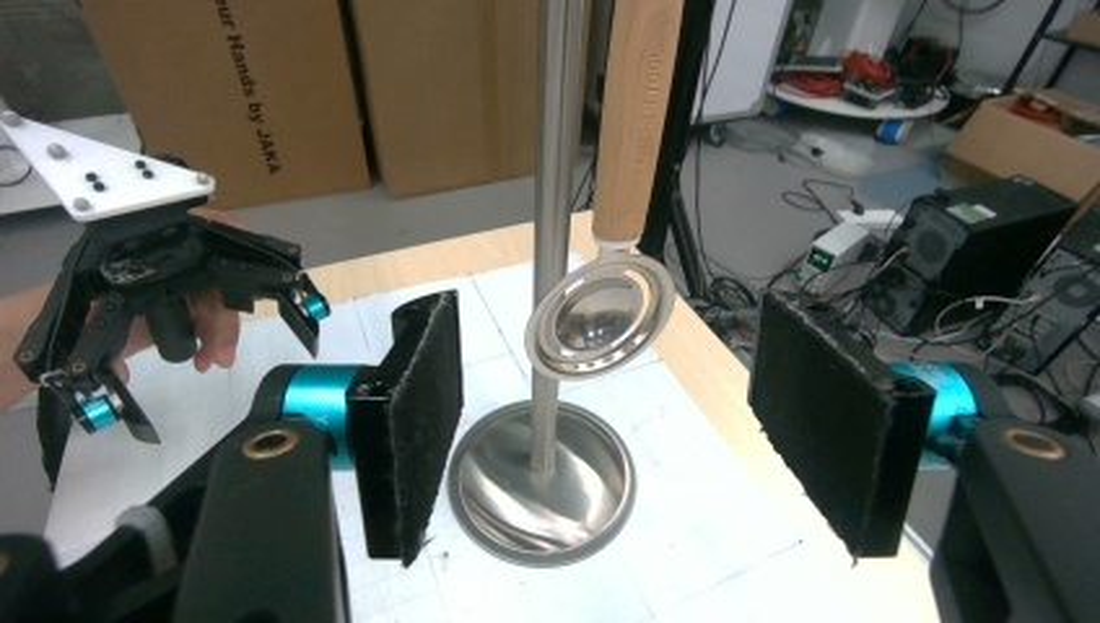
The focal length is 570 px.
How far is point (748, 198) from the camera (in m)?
2.086
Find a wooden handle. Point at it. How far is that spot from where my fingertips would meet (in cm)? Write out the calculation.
Where the fingertips would meet: at (594, 343), depth ≈ 11.2 cm
Wooden handle: at (623, 206), depth ≈ 20.3 cm
Forward = object depth − fingertip depth = 20.3 − 11.2 = 9.1 cm
Right of the fingertips ≈ 1.8 cm
Down from the fingertips ≈ -4.4 cm
Total distance = √(forward² + right² + down²) = √(9.1² + 1.8² + (-4.4)²) = 10.3 cm
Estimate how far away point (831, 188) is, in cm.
216.3
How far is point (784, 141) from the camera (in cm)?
244.9
